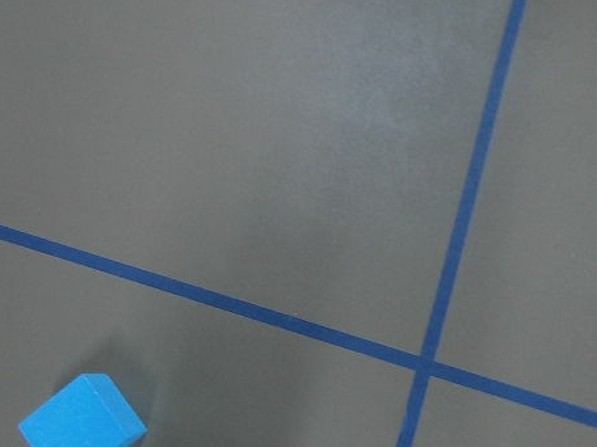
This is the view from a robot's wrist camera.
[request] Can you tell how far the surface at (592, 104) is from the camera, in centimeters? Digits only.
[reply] 45.8
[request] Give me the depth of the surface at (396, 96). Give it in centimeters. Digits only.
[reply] 45.8
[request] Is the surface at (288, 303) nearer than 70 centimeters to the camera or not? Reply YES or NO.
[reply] YES
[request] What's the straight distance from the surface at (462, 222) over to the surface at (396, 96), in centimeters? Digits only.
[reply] 10.6
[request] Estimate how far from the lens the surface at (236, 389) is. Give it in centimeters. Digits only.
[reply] 40.3
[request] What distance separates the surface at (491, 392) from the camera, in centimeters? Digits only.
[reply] 40.5
